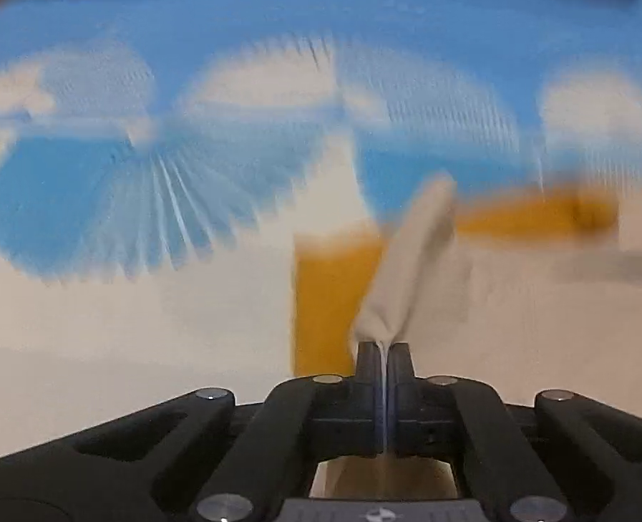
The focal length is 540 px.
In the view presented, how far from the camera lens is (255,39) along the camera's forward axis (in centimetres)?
49.8

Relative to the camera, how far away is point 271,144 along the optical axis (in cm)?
37.4

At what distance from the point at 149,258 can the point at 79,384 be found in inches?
3.45

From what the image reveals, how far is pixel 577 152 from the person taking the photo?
0.368 m

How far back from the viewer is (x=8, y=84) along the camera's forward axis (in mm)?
469

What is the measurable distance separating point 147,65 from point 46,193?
7.50 inches

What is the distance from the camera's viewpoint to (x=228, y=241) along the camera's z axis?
1.013 ft

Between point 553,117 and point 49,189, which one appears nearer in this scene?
point 49,189

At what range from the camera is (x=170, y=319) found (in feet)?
0.888

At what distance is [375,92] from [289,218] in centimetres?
16.5

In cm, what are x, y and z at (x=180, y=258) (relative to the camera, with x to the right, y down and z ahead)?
(-8.2, -0.1, 30.1)

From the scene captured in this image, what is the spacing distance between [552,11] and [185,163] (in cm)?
49.5

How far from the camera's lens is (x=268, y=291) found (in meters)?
0.282

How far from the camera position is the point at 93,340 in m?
0.262

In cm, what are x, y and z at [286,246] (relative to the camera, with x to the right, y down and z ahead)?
(-2.0, -0.8, 30.5)

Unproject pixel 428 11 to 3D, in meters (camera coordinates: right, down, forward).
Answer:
(0.117, -0.282, 0.548)

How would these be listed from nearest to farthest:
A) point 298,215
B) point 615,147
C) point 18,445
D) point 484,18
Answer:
point 18,445 → point 298,215 → point 615,147 → point 484,18

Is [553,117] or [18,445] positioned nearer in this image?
[18,445]

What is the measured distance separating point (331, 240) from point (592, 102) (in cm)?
29.3

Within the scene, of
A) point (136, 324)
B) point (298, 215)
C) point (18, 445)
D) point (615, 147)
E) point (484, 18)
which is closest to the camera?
point (18, 445)

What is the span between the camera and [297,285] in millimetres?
280

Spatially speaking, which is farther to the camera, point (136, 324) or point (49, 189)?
point (49, 189)

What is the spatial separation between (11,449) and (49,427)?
0.96 inches
